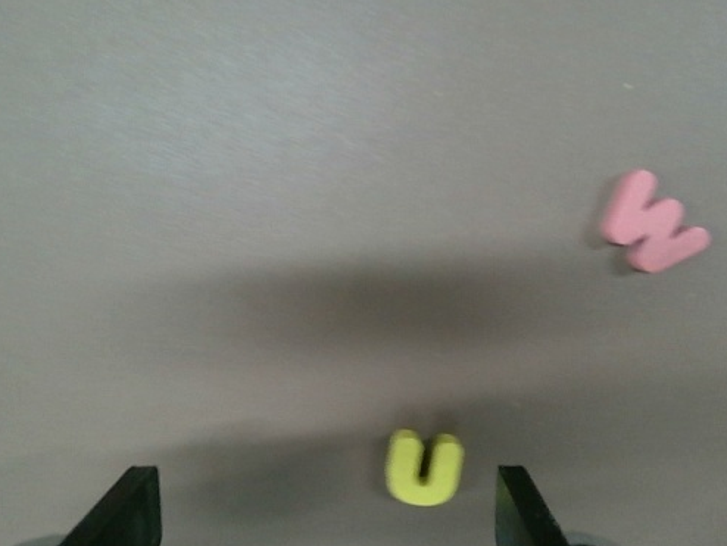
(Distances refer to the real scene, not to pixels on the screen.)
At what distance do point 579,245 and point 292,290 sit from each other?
0.100 meters

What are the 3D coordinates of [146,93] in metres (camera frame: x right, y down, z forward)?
(-0.070, -0.058, 0.183)

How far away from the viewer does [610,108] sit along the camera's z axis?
0.191 m

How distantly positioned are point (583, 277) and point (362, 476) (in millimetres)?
105

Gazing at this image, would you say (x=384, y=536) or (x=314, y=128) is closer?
(x=314, y=128)

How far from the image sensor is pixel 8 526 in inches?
7.83

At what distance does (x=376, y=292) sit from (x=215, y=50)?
9.5 cm

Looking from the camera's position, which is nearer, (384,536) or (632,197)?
(632,197)

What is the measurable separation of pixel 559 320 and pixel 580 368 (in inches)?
0.77

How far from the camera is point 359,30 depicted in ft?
0.602

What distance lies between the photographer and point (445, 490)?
0.198 meters

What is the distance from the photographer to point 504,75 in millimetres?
188

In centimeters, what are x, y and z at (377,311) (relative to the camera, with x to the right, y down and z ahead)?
(0.5, 1.3, 19.6)

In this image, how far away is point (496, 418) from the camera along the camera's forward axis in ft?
0.668

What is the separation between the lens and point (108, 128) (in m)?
0.183

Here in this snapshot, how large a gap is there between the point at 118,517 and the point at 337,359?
0.288 feet

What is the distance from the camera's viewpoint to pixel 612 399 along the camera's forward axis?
0.673 ft

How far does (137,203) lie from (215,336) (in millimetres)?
51

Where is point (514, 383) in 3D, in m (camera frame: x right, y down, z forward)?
(0.053, 0.039, 0.202)

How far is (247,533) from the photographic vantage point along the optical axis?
8.03 inches
